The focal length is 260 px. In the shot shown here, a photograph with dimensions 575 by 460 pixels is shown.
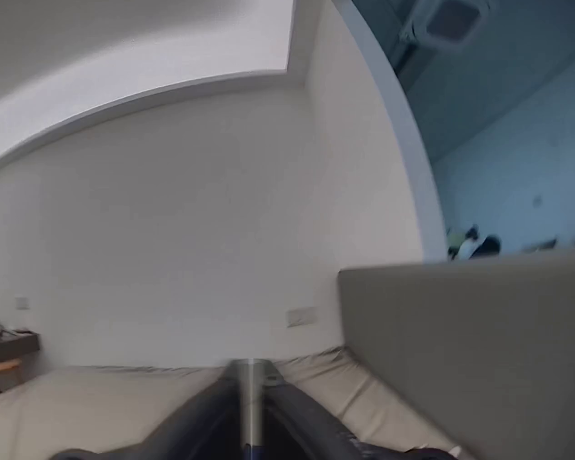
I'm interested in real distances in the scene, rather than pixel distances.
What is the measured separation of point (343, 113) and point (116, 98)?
5.592 feet

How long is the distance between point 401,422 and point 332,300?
36.90 inches

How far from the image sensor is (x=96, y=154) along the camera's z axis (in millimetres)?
1552

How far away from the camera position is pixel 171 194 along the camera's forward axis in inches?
61.41

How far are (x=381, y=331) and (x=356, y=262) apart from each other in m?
0.464

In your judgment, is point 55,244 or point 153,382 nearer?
point 153,382

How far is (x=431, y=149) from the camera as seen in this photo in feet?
19.049

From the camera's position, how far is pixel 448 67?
4.507 meters

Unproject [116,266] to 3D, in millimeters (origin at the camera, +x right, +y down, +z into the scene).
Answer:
(-1116, 227, 1428)

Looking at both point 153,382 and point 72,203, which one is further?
point 72,203

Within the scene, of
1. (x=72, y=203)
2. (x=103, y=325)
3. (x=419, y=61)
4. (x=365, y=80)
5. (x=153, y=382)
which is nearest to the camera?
(x=365, y=80)

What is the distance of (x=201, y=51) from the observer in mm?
1548

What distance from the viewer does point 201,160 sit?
1625 millimetres

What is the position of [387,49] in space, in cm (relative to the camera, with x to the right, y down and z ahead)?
(188.6, -323.0, 373.9)

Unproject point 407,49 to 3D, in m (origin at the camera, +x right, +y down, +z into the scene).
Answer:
(1.819, -2.617, 2.944)

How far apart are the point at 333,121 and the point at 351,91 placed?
30.9 cm

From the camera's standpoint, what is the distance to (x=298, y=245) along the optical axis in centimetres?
159.3

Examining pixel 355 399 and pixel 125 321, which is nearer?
pixel 355 399

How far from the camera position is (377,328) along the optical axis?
1.008m

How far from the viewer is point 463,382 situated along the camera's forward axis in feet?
1.570

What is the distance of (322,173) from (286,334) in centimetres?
105.5

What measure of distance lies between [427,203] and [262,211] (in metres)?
1.016

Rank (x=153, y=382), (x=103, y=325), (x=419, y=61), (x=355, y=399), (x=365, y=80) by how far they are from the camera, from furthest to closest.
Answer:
(x=419, y=61)
(x=103, y=325)
(x=153, y=382)
(x=365, y=80)
(x=355, y=399)
